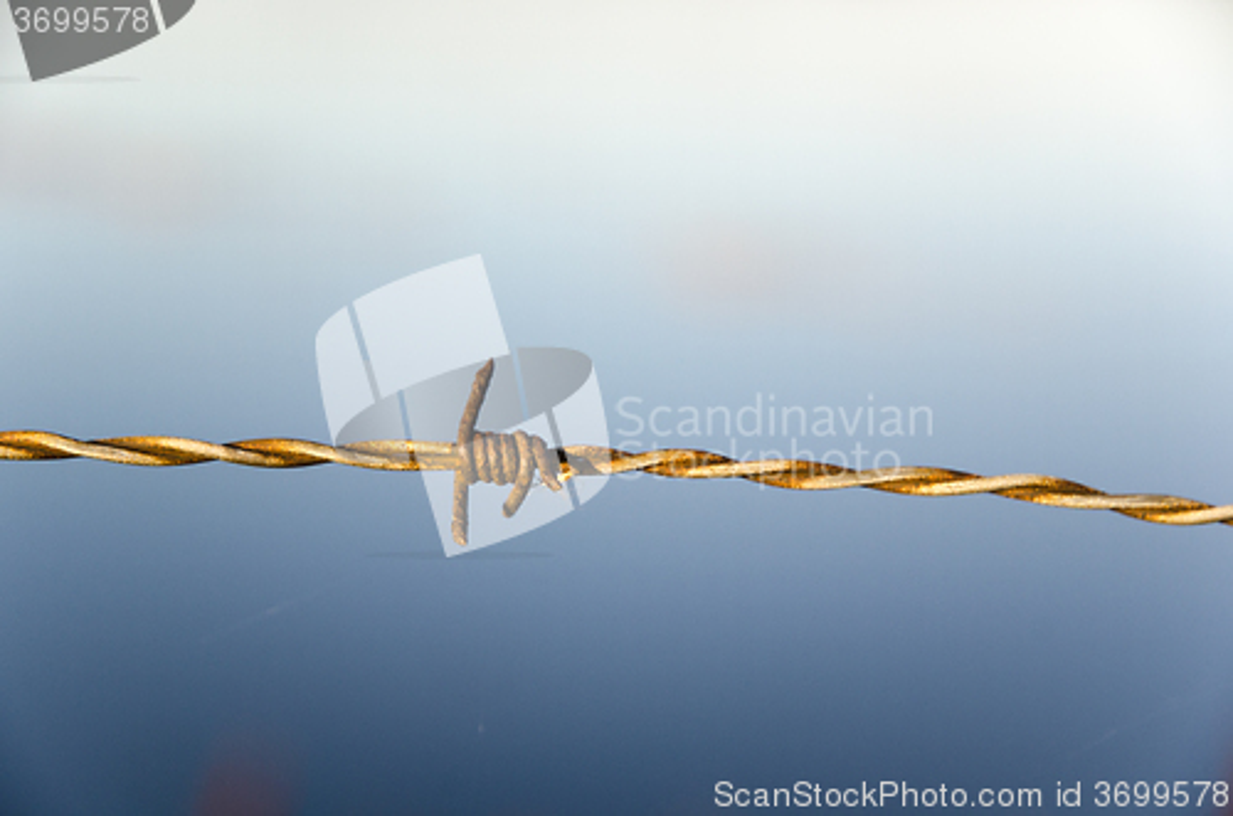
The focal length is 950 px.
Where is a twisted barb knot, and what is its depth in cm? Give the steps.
Location: (496, 459)
Edge pixels: (489, 361), (506, 516)
Size in pixels = sqrt((506 - 489)^2 + (516 - 361)^2) = 156 px
True size: about 2.7 cm
Distance = focal length * true size / size in pixels = 950 * 2.7 / 156 = 16.4 cm
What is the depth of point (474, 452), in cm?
16.3
